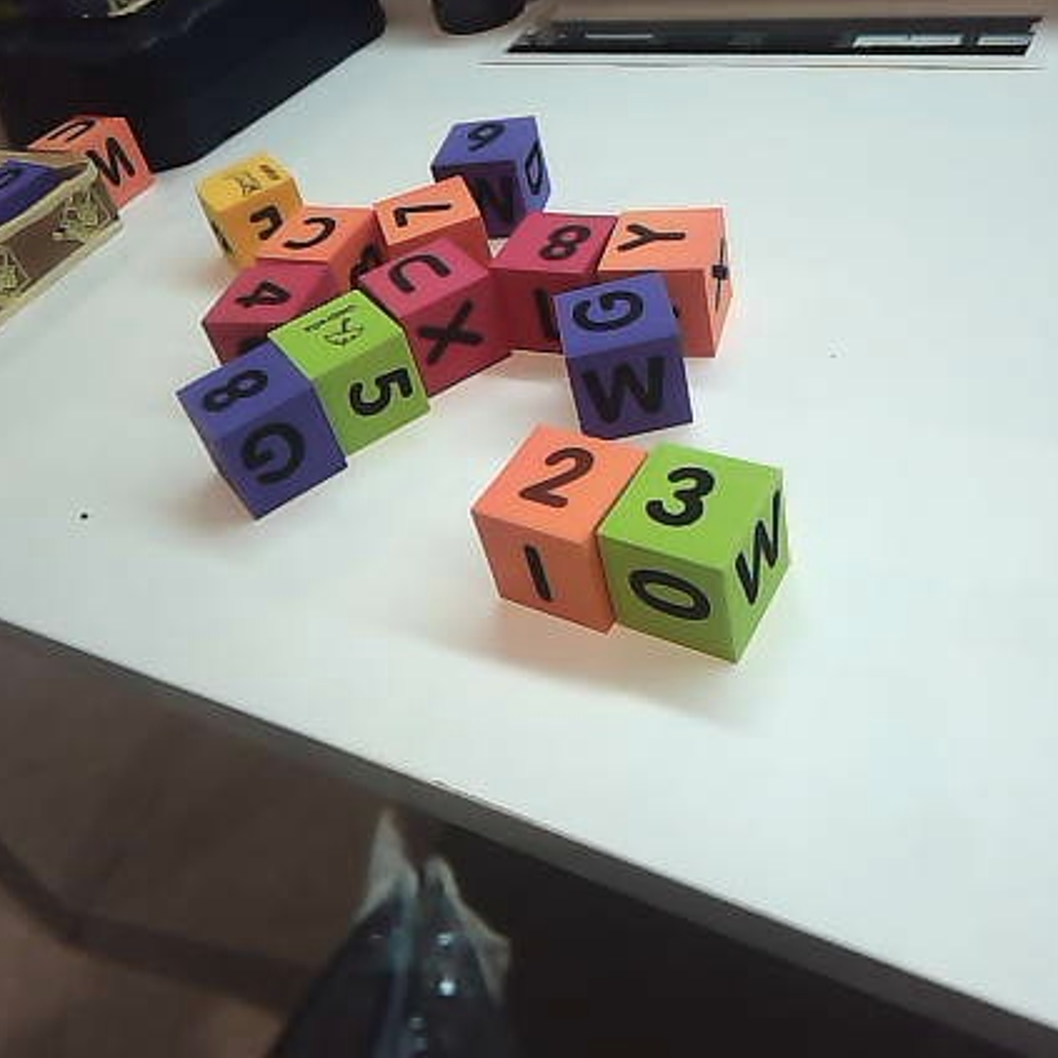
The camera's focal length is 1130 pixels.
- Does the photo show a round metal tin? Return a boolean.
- False
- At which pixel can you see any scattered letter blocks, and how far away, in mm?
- (436,296), 540 mm
